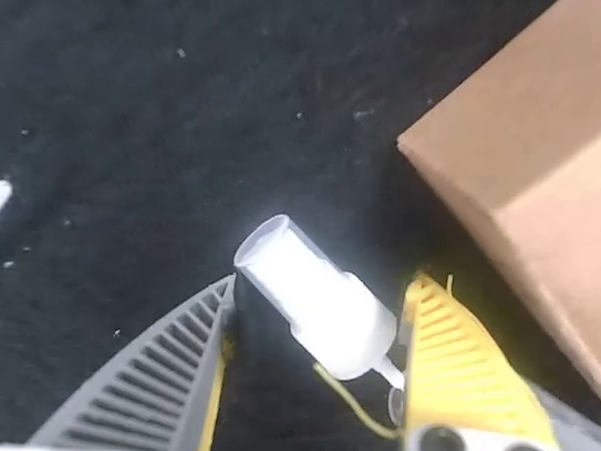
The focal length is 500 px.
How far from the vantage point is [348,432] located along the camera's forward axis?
0.549 feet

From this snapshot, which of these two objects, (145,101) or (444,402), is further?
(145,101)

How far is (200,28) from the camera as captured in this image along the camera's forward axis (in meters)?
0.113

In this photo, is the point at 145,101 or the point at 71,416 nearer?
the point at 71,416

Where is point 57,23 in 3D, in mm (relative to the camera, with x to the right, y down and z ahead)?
(-53, -44, 110)

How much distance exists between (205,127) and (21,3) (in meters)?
0.046

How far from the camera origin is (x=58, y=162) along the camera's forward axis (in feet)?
0.399

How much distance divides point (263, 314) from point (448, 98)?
77mm

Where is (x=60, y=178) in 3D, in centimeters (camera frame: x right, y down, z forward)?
(-5.9, -1.1, 12.3)

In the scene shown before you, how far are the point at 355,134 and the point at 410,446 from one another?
7.5 cm

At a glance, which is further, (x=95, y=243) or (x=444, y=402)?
(x=95, y=243)

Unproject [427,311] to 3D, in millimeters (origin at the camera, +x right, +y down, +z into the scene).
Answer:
(29, 20, 115)

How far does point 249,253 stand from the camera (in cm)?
11.6

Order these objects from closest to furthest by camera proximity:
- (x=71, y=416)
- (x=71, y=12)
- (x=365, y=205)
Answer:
(x=71, y=416) → (x=71, y=12) → (x=365, y=205)

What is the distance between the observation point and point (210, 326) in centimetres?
11.1

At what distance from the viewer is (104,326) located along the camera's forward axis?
0.461 ft

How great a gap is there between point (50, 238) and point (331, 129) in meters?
0.077

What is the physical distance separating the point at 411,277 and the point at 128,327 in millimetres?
82

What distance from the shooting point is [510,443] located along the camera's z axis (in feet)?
0.256

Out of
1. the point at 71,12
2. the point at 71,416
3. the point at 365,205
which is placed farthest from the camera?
the point at 365,205

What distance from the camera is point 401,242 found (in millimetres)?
142

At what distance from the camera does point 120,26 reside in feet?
0.365

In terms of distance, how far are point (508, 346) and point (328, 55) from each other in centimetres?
10.6
